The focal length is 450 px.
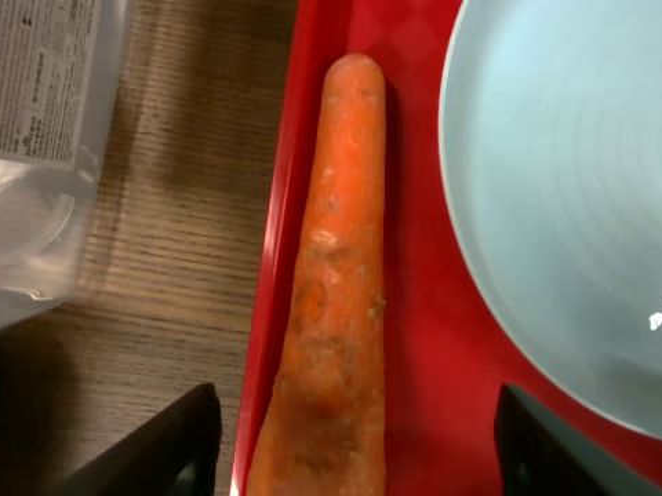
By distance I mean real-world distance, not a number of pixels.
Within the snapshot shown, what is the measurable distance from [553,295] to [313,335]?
0.080 meters

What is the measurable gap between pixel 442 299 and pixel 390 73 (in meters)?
0.074

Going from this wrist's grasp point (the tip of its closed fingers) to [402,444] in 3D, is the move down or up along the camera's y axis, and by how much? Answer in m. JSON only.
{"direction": "down", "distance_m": 0.031}

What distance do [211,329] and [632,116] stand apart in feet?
0.505

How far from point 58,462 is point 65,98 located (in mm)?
118

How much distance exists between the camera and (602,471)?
57 millimetres

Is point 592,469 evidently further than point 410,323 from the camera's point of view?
No

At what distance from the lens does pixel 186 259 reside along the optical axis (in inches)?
5.88

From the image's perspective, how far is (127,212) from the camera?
0.149 meters

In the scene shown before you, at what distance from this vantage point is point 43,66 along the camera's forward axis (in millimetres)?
104

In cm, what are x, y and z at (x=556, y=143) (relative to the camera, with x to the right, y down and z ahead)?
(7.2, -3.3, 13.8)

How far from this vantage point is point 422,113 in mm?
142

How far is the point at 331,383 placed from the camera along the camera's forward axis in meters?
0.117

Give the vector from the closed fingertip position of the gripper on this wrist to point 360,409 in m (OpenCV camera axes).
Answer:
(0.002, 0.009, 0.022)

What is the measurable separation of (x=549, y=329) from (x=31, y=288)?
0.545 feet

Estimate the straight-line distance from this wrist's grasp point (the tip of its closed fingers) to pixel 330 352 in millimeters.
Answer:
24

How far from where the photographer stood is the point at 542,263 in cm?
14.0

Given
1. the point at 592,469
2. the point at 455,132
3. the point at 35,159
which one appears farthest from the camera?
the point at 455,132

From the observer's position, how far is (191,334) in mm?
150

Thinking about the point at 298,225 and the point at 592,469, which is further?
the point at 298,225

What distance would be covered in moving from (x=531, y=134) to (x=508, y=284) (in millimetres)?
49

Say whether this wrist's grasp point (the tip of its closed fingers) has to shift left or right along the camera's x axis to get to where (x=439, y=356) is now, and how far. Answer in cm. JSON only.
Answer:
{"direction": "right", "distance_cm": 3.0}

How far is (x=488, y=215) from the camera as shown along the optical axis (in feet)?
0.457

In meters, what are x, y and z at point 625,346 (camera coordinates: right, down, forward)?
(0.097, 0.033, 0.140)

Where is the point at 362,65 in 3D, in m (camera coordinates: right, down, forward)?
(0.009, -0.051, 0.125)

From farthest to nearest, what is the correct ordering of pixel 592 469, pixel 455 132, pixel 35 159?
pixel 455 132, pixel 35 159, pixel 592 469

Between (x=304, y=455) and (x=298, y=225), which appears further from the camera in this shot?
(x=298, y=225)
